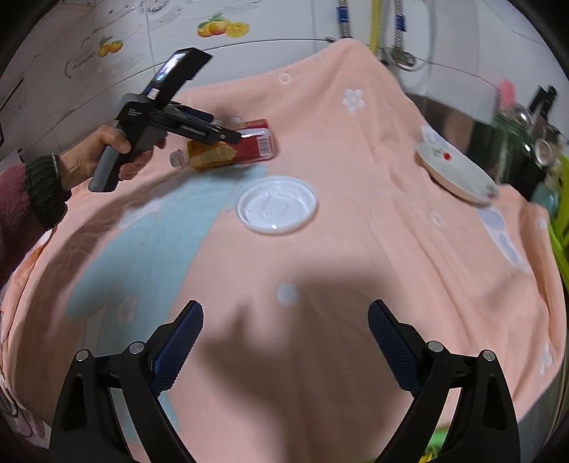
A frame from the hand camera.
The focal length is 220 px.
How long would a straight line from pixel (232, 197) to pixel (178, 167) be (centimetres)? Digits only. 17.6
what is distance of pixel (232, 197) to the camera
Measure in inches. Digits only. 11.3
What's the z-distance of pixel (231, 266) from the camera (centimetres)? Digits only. 20.9
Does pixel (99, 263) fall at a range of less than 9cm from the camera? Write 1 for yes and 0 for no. 0
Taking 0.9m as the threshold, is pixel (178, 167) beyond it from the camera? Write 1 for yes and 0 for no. 0
